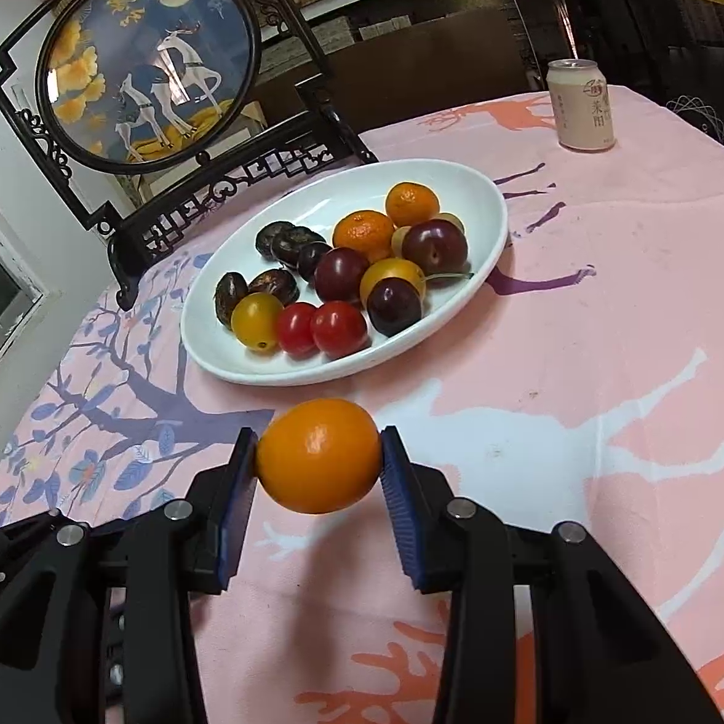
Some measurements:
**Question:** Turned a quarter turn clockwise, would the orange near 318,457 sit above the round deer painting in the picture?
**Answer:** No.

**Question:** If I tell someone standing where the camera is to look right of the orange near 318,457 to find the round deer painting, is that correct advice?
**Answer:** No.

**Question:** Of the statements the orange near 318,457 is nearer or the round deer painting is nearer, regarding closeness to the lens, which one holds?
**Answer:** The orange is nearer.

